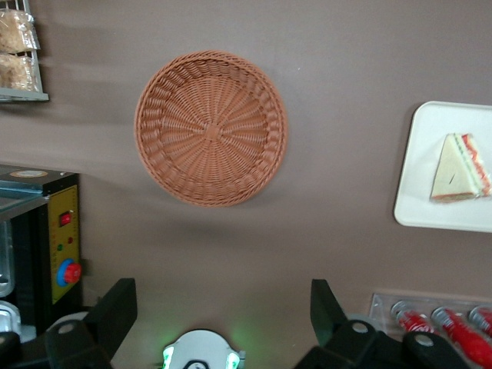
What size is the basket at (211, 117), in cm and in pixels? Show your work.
True size ≈ 29.2 cm
Opposite edges: (211, 51), (211, 206)
Apparent size = 206 - 51 = 155 px
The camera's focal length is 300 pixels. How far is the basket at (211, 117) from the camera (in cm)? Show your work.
Distance from the camera = focal length · true size / apparent size = 300 · 29.2 / 155 = 56.5 cm
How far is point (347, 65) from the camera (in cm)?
58.8
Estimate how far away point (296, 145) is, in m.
0.625
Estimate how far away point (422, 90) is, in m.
0.598
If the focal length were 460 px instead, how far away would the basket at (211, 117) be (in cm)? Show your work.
Distance from the camera = focal length · true size / apparent size = 460 · 29.2 / 155 = 86.7 cm
